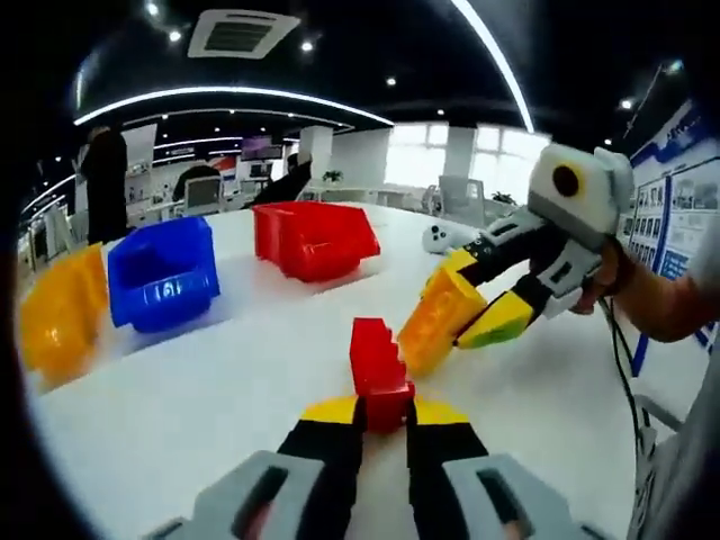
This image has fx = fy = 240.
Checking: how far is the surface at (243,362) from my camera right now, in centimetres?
14 centimetres
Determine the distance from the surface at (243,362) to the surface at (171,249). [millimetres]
235 millimetres
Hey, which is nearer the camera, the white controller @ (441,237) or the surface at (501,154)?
the white controller @ (441,237)
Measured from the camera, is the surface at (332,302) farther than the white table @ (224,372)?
yes
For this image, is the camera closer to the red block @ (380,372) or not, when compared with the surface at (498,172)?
yes
